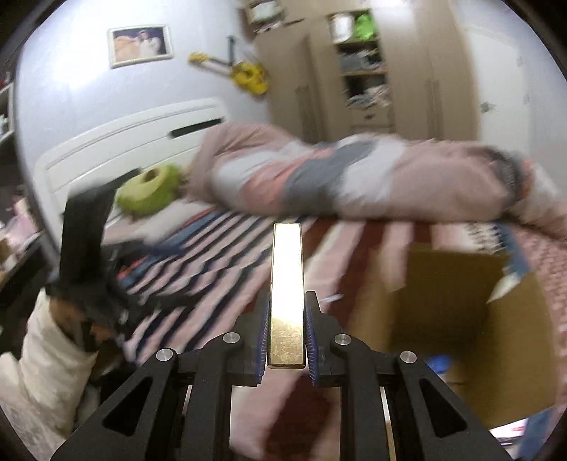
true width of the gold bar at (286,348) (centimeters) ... 1.8
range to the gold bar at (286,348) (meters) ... 0.099
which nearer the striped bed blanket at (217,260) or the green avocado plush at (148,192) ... striped bed blanket
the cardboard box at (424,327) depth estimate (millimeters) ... 232
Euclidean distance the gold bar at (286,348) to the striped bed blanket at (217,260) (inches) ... 19.9
